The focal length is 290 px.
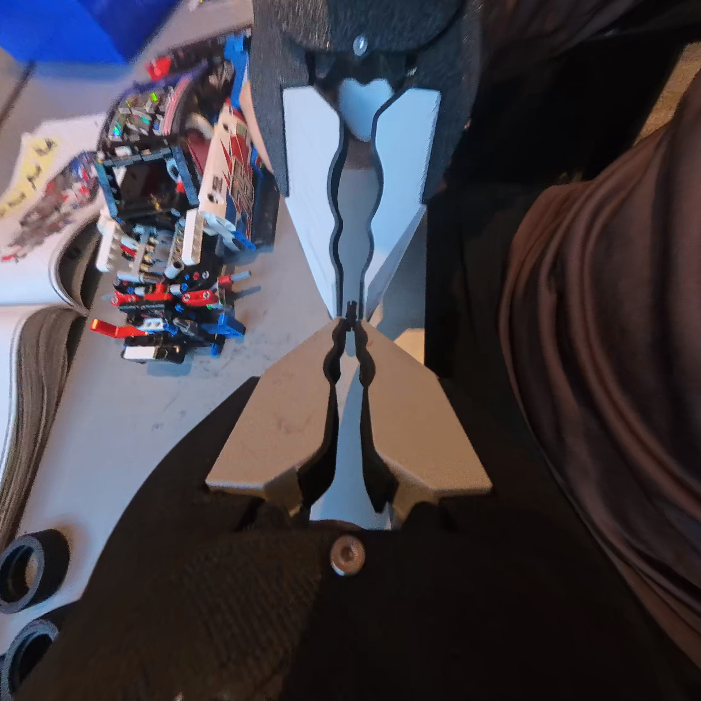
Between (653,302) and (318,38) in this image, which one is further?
(653,302)

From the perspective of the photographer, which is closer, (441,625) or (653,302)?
(441,625)

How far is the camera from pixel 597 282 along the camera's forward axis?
6.69 inches

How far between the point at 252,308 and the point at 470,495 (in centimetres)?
19.8

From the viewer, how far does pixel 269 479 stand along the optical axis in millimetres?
66

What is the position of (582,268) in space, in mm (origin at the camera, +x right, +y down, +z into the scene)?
(141, -50, 179)

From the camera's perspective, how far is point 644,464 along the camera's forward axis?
0.475ft

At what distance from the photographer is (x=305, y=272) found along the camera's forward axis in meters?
0.221

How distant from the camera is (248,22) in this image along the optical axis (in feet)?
1.122

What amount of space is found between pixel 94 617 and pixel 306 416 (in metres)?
0.051

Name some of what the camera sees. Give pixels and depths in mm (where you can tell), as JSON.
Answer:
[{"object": "half-built lego car", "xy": [171, 235], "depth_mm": 218}, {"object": "small black pin", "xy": [351, 311]}, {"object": "table", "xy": [125, 409], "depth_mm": 221}]

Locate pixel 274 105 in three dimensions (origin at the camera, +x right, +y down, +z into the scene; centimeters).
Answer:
(-3.2, -10.4, 12.5)

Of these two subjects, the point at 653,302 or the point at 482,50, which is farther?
the point at 482,50

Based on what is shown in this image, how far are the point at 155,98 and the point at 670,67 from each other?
1.367 ft

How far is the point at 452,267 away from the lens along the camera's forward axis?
0.922 ft

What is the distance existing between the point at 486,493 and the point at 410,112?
0.460 ft

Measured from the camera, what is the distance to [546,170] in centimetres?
78.3

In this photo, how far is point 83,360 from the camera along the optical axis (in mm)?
246
